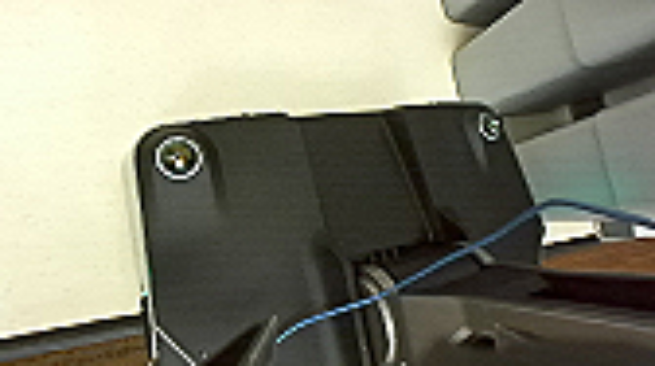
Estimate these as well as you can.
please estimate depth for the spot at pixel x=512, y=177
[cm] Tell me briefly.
65.5 centimeters from the camera.
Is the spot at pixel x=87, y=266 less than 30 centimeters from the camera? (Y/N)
N
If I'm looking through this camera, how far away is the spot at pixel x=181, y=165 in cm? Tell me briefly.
It's 44.0 centimeters away.
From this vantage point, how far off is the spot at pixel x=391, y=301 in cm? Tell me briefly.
It's 39.1 centimeters away.
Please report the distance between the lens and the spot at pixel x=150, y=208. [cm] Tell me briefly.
It's about 42.4 centimeters away.
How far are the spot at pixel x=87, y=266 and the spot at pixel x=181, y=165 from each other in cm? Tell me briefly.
Approximately 35.9 centimeters.
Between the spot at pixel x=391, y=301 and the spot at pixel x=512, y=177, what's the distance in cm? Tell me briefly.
roughly 40.4 centimeters
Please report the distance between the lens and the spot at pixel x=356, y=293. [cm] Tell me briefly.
Estimated at 44.1 centimeters.
